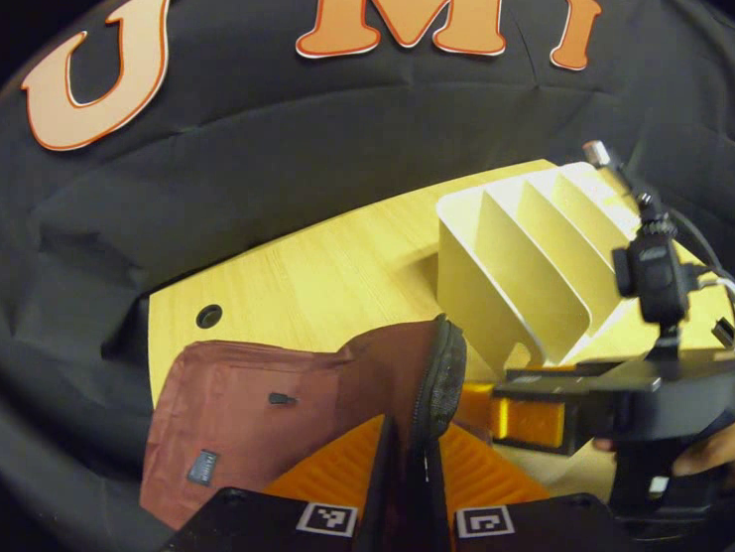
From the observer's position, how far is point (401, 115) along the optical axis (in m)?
0.51

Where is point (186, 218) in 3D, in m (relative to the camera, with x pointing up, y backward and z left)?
(0.122, -0.507, 0.333)

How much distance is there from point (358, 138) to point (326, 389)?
46.5cm

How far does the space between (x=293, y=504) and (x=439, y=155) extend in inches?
27.83

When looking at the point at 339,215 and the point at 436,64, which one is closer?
the point at 436,64

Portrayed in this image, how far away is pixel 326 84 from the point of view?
40.3 centimetres

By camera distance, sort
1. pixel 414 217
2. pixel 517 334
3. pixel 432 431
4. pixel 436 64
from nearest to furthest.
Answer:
pixel 432 431, pixel 517 334, pixel 436 64, pixel 414 217

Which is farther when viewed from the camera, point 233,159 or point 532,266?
point 233,159

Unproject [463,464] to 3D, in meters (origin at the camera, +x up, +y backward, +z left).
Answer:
(-0.076, -0.090, -0.032)

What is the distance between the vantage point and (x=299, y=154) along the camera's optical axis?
1.651 feet

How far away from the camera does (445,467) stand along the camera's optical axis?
89 millimetres

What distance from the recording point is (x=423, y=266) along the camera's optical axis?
1.883 ft

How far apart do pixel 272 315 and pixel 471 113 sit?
0.59 metres

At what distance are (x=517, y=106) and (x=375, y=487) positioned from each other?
743 millimetres

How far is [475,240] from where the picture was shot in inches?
18.34

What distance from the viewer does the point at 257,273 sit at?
24.07 inches

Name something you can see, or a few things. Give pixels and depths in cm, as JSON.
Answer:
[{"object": "wooden table", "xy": [327, 281], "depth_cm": 57.4}, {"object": "maroon schoolbag", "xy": [237, 409], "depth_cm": 31.9}, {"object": "white bookshelf", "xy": [535, 260], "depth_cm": 35.9}]

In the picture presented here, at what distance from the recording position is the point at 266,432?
301 mm
